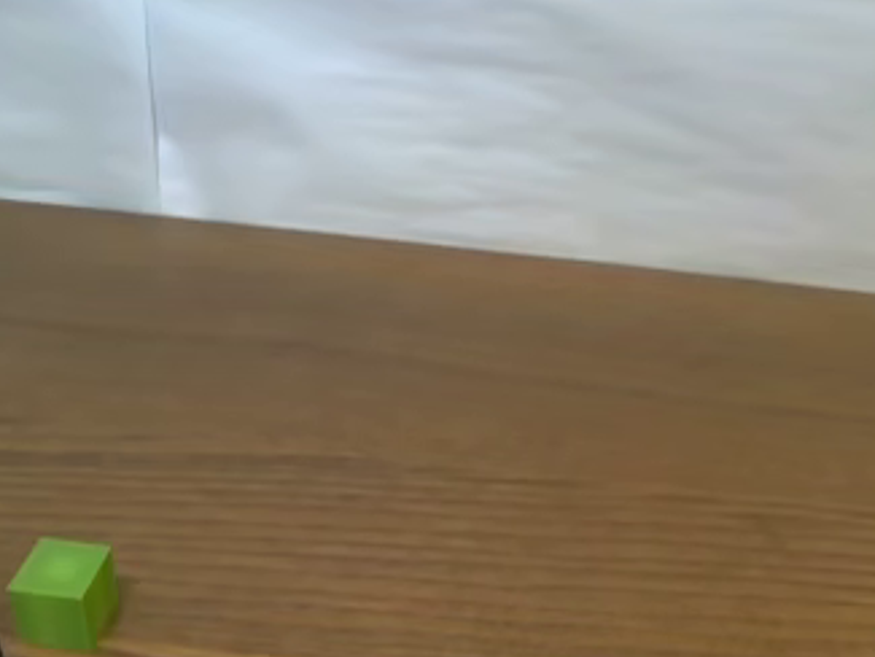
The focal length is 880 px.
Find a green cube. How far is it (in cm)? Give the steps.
Pixel: (65, 588)
Opposite edges: (61, 539), (61, 647)
Apparent size = 647 - 539 = 108 px
True size ≈ 3.7 cm
Depth = focal length * true size / apparent size = 880 * 3.7 / 108 = 30.1 cm
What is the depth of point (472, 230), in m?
0.62
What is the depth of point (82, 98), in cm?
58.9
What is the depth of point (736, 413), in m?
0.47
